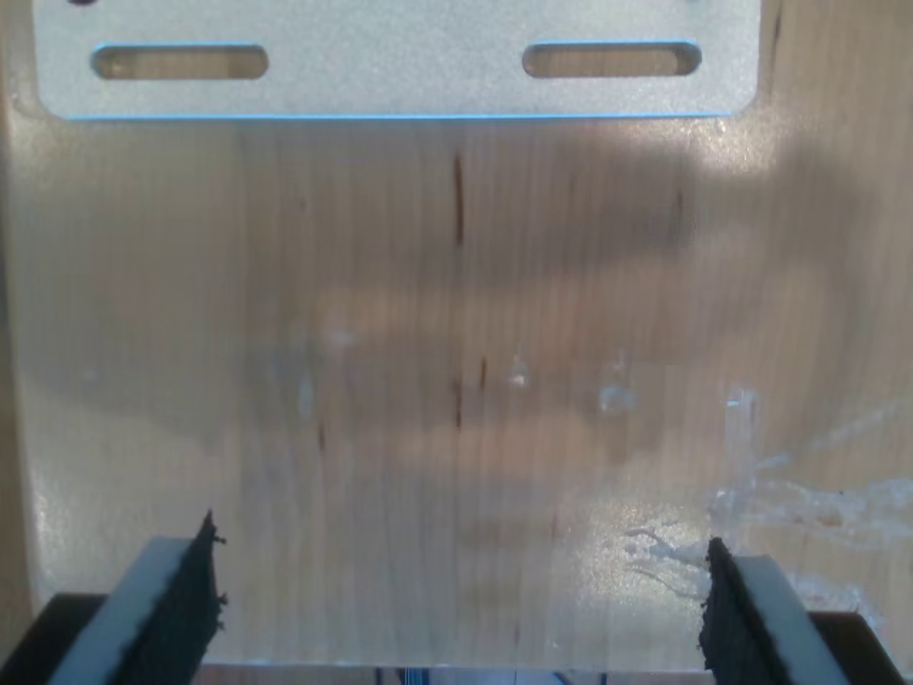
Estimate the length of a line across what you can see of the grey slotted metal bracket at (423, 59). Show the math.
Real size ~ 12.2 cm
Opposite edges: (34, 59), (758, 59)
Size in pixels = 758 - 34 = 724 px
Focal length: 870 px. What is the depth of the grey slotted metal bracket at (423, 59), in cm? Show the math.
Distance = focal length * real size / size in pixels = 870 * 12.2 / 724 = 14.7 cm
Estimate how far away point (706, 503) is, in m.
0.17
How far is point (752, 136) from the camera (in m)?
0.15
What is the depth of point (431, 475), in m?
0.17
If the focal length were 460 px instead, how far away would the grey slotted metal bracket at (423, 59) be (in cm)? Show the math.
Distance = focal length * real size / size in pixels = 460 * 12.2 / 724 = 7.8 cm
